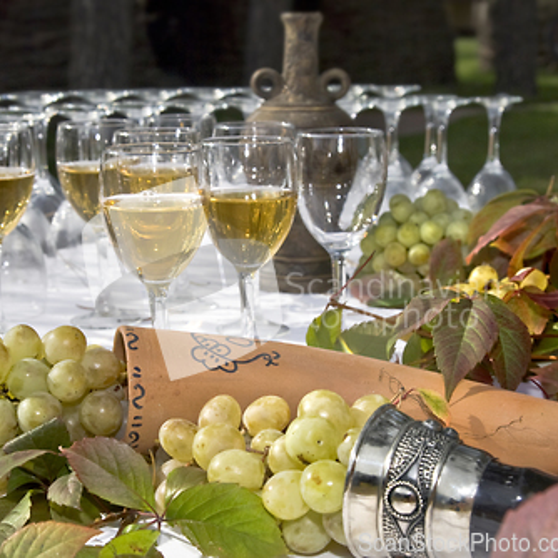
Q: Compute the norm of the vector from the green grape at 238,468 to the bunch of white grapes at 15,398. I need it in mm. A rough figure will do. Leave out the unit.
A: 166
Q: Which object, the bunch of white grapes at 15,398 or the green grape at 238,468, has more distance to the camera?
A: bunch of white grapes
